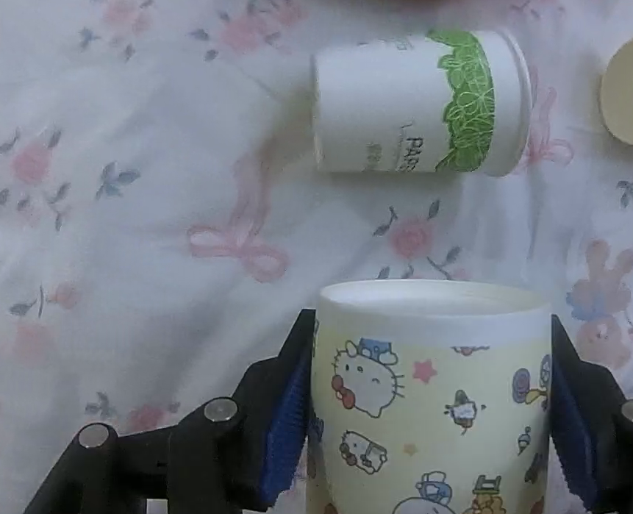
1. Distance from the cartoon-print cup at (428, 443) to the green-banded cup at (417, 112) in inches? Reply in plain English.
Roughly 4.9 inches.
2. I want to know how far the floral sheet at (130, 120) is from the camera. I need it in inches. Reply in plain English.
7.9 inches, roughly.
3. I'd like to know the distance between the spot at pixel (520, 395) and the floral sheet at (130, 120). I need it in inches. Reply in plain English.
Somewhere around 7.9 inches.
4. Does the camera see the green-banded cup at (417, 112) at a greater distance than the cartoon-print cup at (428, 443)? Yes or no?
Yes.
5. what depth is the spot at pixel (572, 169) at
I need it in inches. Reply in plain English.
8.8 inches, roughly.
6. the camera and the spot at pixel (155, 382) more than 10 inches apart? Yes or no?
No.
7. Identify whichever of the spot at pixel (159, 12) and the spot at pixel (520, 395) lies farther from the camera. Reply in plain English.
I think the spot at pixel (159, 12).
